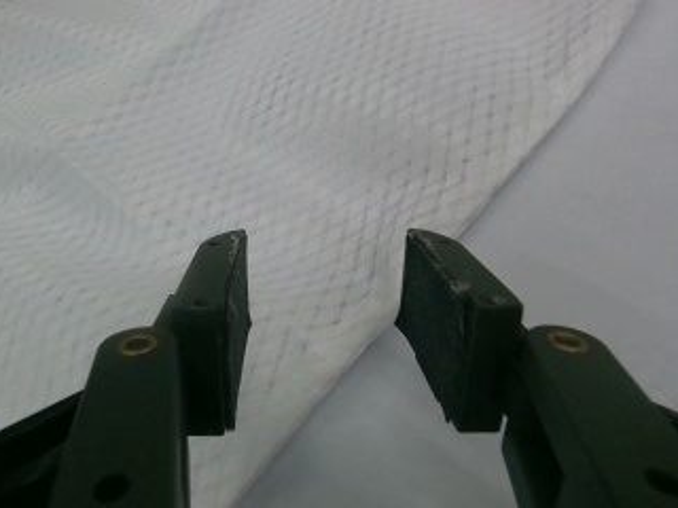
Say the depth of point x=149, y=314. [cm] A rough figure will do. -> 14
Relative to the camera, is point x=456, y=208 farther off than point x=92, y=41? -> No.
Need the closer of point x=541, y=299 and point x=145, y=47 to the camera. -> point x=541, y=299
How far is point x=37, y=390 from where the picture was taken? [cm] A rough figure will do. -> 13
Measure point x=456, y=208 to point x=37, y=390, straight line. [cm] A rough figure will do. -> 14
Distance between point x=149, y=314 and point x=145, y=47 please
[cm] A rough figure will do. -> 14
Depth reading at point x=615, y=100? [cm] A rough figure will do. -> 16
